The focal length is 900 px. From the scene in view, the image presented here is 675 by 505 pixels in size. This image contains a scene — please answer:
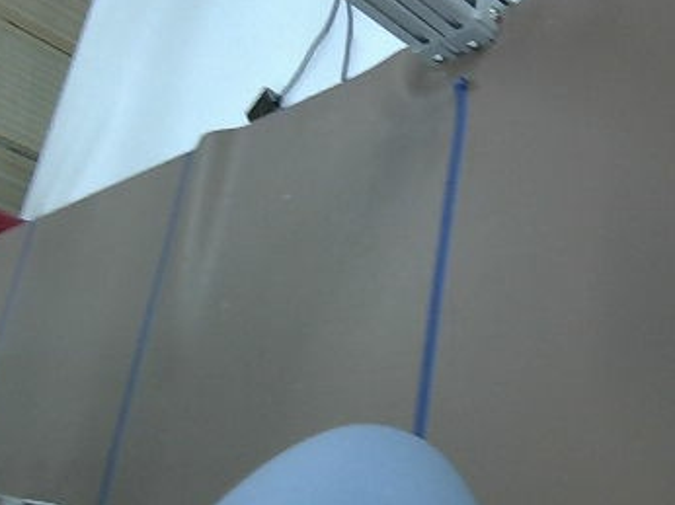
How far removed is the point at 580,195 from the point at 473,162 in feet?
0.35

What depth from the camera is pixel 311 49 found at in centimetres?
101.8

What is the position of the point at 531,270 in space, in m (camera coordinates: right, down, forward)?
(0.118, 0.011, 0.540)

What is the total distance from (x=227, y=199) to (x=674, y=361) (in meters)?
0.54

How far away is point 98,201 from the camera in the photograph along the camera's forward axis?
3.793ft

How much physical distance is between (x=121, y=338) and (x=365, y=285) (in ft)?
1.25

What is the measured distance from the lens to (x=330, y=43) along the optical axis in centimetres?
100.4

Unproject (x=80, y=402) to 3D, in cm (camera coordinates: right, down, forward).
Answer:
(-26.8, 15.9, 98.9)

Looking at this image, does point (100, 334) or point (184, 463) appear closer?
point (184, 463)

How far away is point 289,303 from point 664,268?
357 millimetres

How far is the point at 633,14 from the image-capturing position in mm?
549

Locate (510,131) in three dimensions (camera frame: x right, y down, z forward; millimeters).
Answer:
(117, -82, 604)

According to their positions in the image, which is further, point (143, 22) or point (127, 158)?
point (143, 22)

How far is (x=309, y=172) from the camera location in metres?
0.79

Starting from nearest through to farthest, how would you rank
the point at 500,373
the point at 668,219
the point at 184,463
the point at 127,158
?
the point at 668,219
the point at 500,373
the point at 184,463
the point at 127,158

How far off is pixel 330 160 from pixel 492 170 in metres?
0.20

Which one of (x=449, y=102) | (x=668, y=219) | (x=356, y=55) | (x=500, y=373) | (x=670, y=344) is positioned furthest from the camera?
(x=356, y=55)

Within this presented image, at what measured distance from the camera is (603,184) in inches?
20.40

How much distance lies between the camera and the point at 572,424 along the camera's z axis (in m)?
0.47

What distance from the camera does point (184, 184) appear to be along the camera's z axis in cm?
96.8

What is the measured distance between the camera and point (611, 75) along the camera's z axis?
1.788 ft

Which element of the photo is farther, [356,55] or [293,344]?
[356,55]

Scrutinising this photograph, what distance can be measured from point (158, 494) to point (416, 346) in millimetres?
329
